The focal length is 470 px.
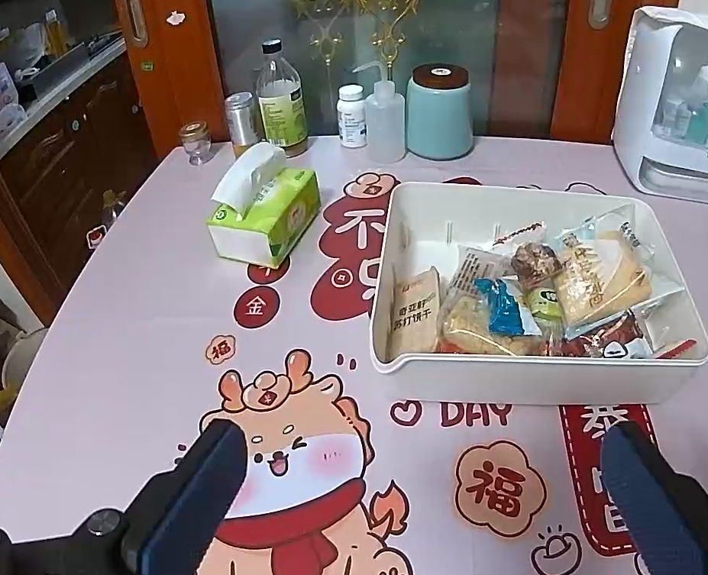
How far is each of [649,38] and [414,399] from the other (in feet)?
1.920

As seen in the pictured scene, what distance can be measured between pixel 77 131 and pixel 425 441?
5.420 ft

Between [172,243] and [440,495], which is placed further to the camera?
[172,243]

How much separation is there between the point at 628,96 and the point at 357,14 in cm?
45.8

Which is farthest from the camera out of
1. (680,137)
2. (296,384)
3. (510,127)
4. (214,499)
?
(510,127)

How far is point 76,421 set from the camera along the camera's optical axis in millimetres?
451

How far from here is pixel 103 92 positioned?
5.063 feet

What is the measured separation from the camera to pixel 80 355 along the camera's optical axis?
1.695 feet

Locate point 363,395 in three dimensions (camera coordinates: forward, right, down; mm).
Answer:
(449, 8, 105)

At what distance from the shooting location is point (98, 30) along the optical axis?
182.9 centimetres

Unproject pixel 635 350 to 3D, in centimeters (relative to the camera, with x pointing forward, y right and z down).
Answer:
(37.8, 26.0, 5.8)

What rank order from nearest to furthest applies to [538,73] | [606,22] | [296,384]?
1. [296,384]
2. [606,22]
3. [538,73]

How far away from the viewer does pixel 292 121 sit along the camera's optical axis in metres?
0.725

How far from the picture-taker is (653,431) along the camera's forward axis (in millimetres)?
376

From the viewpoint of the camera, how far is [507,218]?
542mm

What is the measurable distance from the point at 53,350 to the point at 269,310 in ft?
1.017

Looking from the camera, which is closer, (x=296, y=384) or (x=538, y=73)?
(x=296, y=384)

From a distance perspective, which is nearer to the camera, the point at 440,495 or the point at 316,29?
the point at 440,495

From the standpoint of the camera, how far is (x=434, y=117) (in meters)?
0.674

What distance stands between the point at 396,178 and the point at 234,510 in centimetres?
51.4

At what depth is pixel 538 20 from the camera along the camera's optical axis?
0.648m

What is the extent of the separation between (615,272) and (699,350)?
0.117 m

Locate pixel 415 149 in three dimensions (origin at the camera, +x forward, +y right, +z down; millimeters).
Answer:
(729, 96, -223)
